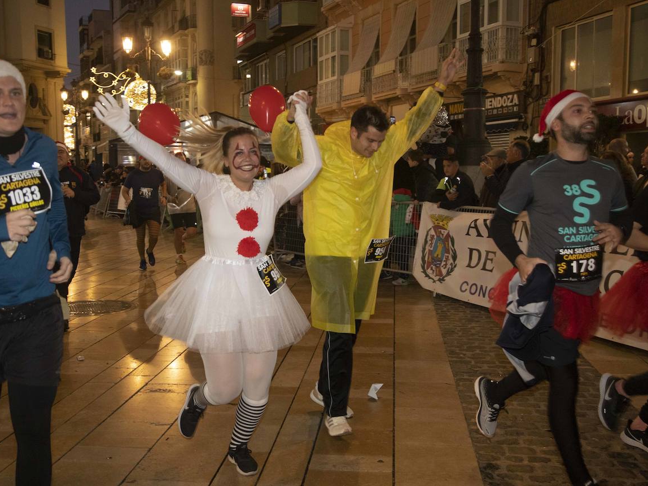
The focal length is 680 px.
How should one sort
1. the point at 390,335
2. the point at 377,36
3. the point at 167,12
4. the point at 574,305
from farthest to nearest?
1. the point at 167,12
2. the point at 377,36
3. the point at 390,335
4. the point at 574,305

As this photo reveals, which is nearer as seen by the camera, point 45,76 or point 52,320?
point 52,320

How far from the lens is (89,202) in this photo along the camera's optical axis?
7.62m

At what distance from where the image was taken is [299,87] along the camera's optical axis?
112 ft

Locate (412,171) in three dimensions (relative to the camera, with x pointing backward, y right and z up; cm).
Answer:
(-1104, 144, 116)

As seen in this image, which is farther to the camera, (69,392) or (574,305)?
(69,392)

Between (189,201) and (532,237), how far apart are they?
29.9 feet

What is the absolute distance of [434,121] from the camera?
12689 mm

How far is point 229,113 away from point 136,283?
128 ft

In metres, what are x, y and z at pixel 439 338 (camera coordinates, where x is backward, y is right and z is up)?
(-7.01, 1.19, -0.99)

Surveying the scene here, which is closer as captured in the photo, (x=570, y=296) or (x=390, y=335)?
(x=570, y=296)

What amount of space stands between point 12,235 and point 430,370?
3962 millimetres

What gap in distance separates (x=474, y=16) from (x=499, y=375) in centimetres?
700

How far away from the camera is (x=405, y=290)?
9922 millimetres

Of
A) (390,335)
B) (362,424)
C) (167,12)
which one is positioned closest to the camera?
(362,424)

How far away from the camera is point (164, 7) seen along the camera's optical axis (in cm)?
5816

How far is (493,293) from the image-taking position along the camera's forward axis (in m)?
4.15

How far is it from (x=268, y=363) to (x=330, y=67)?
1062 inches

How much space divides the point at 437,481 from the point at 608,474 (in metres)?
0.99

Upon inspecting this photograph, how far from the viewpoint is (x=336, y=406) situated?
446 cm

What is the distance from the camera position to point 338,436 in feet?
14.5

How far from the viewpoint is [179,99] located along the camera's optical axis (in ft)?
186

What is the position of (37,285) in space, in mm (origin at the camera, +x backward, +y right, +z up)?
(-3074, -1315, -194)
